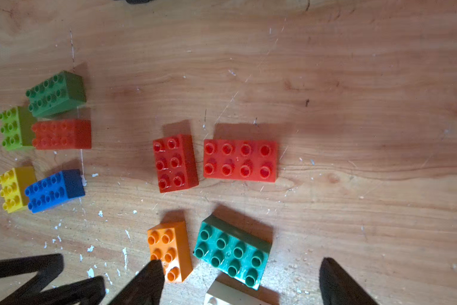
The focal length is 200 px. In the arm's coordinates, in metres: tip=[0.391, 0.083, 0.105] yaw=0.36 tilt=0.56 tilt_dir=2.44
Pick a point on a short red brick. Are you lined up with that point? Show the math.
Short red brick: at (176, 162)
Going straight down, the gripper lands at: (272, 218)
Offset right in the image ≈ -0.087 m
Offset up in the image ≈ 0.047 m
Image right, in the arm's axes = (cos(yaw), sin(yaw)) = (cos(0.36), sin(0.36)) = (0.936, 0.352)
Image up, in the arm's axes = (-sin(yaw), cos(yaw)) = (-0.352, 0.936)
Move = offset right · image right + offset up · image up = -0.087 · (0.936, 0.352) + 0.047 · (-0.352, 0.936) = (-0.098, 0.013) m
New position = tip + move = (0.391, 0.083) + (-0.098, 0.013) = (0.293, 0.096) m
Distance to move = √((-0.098)² + 0.013²) = 0.099 m
Lined up (within 0.02 m)? 0.099 ≥ 0.02, so no
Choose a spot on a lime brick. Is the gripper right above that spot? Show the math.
Lime brick: at (13, 128)
Going straight down, the gripper lands at: (272, 218)
Offset right in the image ≈ -0.320 m
Offset up in the image ≈ 0.083 m
Image right, in the arm's axes = (cos(yaw), sin(yaw)) = (cos(0.36), sin(0.36)) = (0.936, 0.352)
Image up, in the arm's axes = (-sin(yaw), cos(yaw)) = (-0.352, 0.936)
Move = offset right · image right + offset up · image up = -0.320 · (0.936, 0.352) + 0.083 · (-0.352, 0.936) = (-0.329, -0.035) m
New position = tip + move = (0.391, 0.083) + (-0.329, -0.035) = (0.062, 0.048) m
Distance to move = √((-0.329)² + (-0.035)²) = 0.331 m
Lined up (within 0.02 m)? 0.331 ≥ 0.02, so no
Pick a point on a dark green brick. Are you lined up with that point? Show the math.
Dark green brick: at (233, 253)
Going straight down, the gripper lands at: (272, 218)
Offset right in the image ≈ -0.029 m
Offset up in the image ≈ -0.023 m
Image right, in the arm's axes = (cos(yaw), sin(yaw)) = (cos(0.36), sin(0.36)) = (0.936, 0.352)
Image up, in the arm's axes = (-sin(yaw), cos(yaw)) = (-0.352, 0.936)
Move = offset right · image right + offset up · image up = -0.029 · (0.936, 0.352) + (-0.023) · (-0.352, 0.936) = (-0.019, -0.032) m
New position = tip + move = (0.391, 0.083) + (-0.019, -0.032) = (0.372, 0.051) m
Distance to move = √((-0.019)² + (-0.032)²) = 0.037 m
Lined up (within 0.02 m)? 0.037 ≥ 0.02, so no
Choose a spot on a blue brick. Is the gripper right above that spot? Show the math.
Blue brick: at (53, 190)
Going straight down, the gripper lands at: (272, 218)
Offset right in the image ≈ -0.255 m
Offset up in the image ≈ 0.014 m
Image right, in the arm's axes = (cos(yaw), sin(yaw)) = (cos(0.36), sin(0.36)) = (0.936, 0.352)
Image up, in the arm's axes = (-sin(yaw), cos(yaw)) = (-0.352, 0.936)
Move = offset right · image right + offset up · image up = -0.255 · (0.936, 0.352) + 0.014 · (-0.352, 0.936) = (-0.244, -0.077) m
New position = tip + move = (0.391, 0.083) + (-0.244, -0.077) = (0.147, 0.006) m
Distance to move = √((-0.244)² + (-0.077)²) = 0.256 m
Lined up (within 0.02 m)? 0.256 ≥ 0.02, so no
